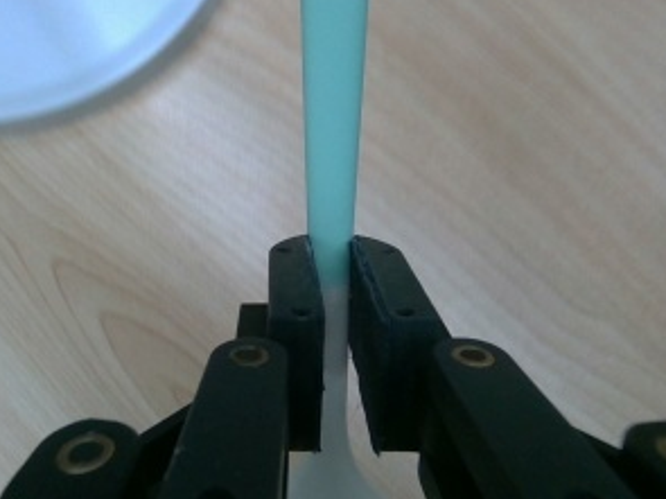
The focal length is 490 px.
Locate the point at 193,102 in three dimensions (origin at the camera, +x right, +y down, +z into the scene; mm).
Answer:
(-58, -60, 197)

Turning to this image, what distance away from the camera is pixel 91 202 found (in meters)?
0.185

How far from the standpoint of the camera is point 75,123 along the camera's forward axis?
0.622 ft

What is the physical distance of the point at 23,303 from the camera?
6.87 inches

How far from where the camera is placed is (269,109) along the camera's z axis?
20.0 cm

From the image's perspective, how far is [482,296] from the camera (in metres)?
0.196

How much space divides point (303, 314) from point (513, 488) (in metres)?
0.039

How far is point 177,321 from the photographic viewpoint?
180 millimetres

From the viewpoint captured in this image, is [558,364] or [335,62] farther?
[558,364]

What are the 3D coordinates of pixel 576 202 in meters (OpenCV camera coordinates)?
(0.098, -0.019, 0.207)

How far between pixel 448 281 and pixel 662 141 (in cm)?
11.1

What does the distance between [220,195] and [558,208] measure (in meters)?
0.136

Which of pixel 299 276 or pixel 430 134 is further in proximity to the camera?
pixel 430 134

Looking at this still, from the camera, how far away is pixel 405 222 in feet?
0.649

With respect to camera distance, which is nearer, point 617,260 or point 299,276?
point 299,276

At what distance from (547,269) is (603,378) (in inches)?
1.78

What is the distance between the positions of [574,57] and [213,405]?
0.733ft

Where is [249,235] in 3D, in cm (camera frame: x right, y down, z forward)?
(-3.3, -0.5, 19.0)

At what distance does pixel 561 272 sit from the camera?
0.660 feet

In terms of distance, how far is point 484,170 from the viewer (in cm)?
20.6

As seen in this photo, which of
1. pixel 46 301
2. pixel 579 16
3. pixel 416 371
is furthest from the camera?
pixel 579 16

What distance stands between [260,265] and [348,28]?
12.2 cm

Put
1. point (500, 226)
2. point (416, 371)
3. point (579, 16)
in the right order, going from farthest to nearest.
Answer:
point (579, 16) → point (500, 226) → point (416, 371)
